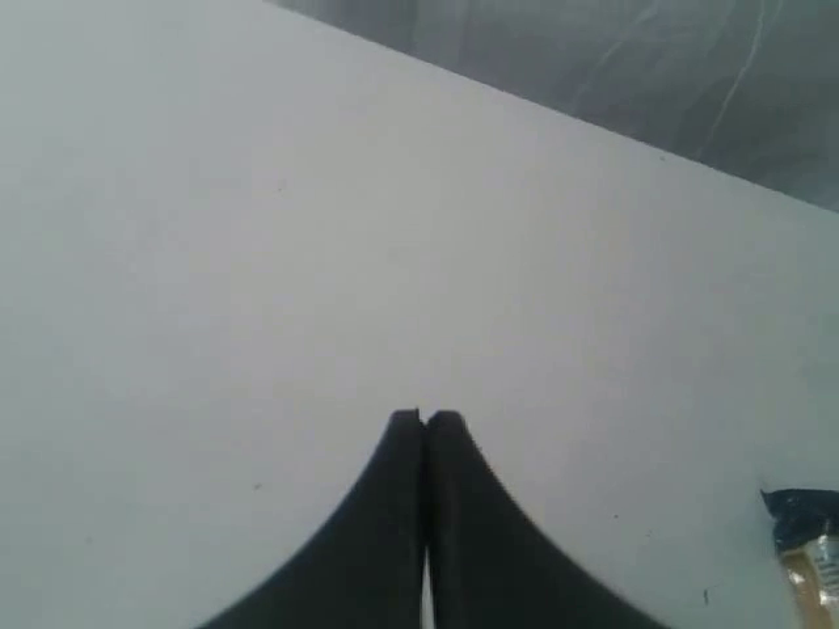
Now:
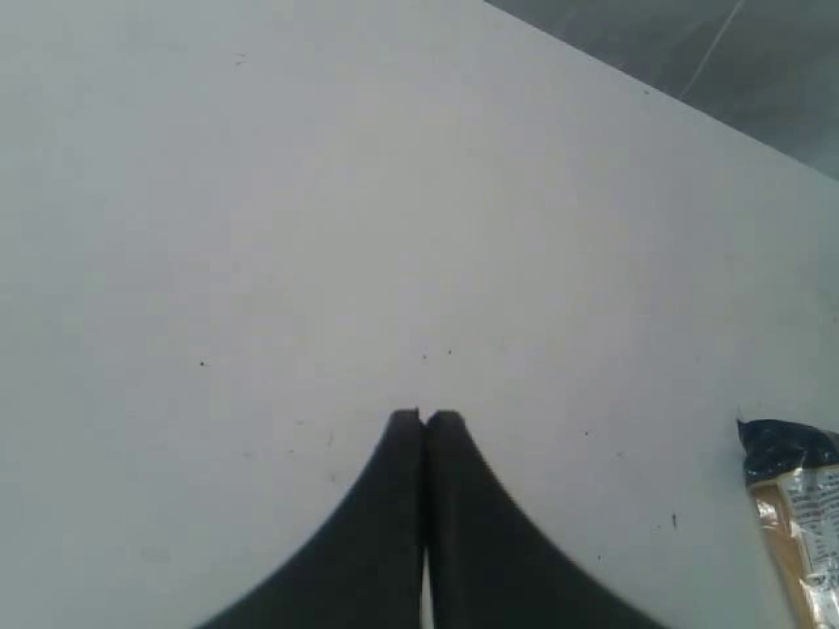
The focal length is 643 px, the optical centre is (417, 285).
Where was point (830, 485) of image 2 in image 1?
out of view
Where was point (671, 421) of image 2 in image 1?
[699, 494]
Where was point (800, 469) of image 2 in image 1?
[824, 537]
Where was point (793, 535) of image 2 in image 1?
[822, 603]
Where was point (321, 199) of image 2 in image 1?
[355, 306]
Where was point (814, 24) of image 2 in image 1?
[821, 76]
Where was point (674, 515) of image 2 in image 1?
[705, 590]
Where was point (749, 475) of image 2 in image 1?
[778, 543]
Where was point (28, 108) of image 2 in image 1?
[101, 254]
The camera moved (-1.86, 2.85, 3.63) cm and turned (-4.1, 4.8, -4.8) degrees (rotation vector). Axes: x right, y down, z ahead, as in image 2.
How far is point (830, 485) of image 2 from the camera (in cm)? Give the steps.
Match in image 1: out of view, so can't triangulate
Depth by eye ≈ 30.3 cm
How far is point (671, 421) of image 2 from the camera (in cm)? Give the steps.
Match in image 1: (699, 494)
Lens distortion: small
With the camera's turn undone = (699, 494) rotated by (4.1, -4.8, 4.8) degrees = (616, 458)
Disparity in x = 616 - 671 = -55 px
Pixels from centre = 616 - 417 = 199 px
Depth = (focal length · move right - pixels from centre · move ahead) / disparity = (643 · (-1.86) - 199 · 3.63) / (-55) = (-1195.98 - 722.37) / (-55) = -1918.35 / (-55) = 34.9 cm
